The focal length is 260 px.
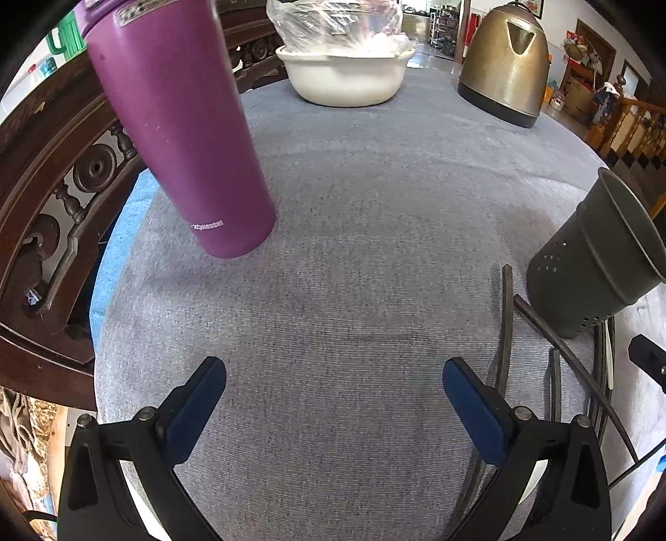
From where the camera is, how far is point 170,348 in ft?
0.469

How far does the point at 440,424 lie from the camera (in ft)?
0.387

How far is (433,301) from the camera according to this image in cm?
15.1

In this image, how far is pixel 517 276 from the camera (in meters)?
0.156

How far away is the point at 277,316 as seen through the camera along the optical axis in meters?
0.151

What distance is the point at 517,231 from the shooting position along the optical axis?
17.5 cm

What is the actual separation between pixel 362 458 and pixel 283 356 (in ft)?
0.240

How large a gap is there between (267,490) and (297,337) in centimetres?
9.4

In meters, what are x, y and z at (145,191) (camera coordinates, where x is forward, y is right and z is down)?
(0.218, -0.210, -0.106)

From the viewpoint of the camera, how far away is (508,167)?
0.216 meters

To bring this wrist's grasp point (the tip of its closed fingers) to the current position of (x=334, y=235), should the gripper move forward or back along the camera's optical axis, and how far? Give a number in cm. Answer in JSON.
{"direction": "forward", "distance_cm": 4.6}

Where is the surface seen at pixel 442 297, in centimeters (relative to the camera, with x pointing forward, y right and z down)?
(15.2, 7.0, 0.7)

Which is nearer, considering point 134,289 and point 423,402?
point 423,402

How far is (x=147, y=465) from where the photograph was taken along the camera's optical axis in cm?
4.0

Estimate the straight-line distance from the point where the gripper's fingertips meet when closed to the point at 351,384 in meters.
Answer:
0.022

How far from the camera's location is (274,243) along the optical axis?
176mm

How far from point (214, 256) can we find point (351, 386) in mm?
130

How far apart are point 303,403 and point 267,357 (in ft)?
0.110

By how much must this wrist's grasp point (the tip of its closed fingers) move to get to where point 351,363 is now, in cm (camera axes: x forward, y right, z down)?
(0.7, 1.1, 0.8)

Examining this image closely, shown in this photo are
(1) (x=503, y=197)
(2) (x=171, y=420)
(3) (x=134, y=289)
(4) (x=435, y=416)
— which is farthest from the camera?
(1) (x=503, y=197)

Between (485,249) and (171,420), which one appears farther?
(485,249)

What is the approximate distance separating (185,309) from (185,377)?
47 mm

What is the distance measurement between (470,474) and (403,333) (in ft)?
0.326

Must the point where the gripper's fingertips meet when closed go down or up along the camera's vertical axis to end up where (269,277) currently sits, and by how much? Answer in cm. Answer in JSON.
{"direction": "up", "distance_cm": 4.0}

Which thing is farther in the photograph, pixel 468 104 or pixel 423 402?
pixel 468 104

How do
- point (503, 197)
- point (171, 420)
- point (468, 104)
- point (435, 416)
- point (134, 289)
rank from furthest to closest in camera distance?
point (468, 104) > point (503, 197) > point (134, 289) > point (435, 416) > point (171, 420)

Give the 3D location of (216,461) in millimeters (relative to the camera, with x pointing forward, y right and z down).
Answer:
(112, -67, 102)
